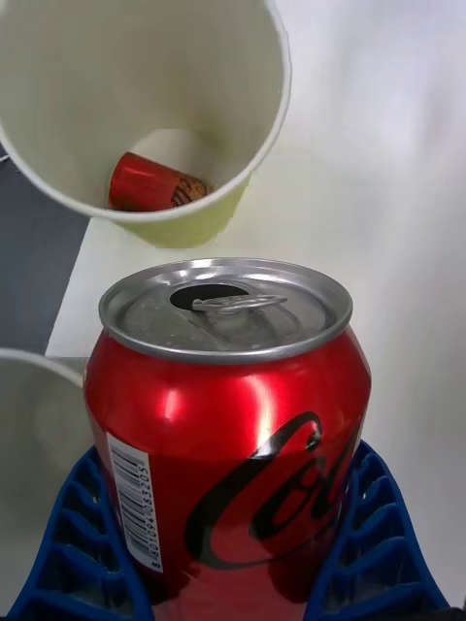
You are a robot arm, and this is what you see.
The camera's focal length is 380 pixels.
The camera sees the point at (27, 90) at a depth of 29 centimeters.
From where the picture was taken, the point at (69, 189) is about 32 centimeters away.
The point at (74, 278) appears at a camera distance of 48 centimeters.
For the point at (172, 75) versus the point at (206, 180), closer to the camera is the point at (172, 75).
The segment joining the point at (44, 282) and the point at (445, 180) has a length of 54 centimeters.
The point at (44, 282) lies at roughly 49 centimeters from the camera.
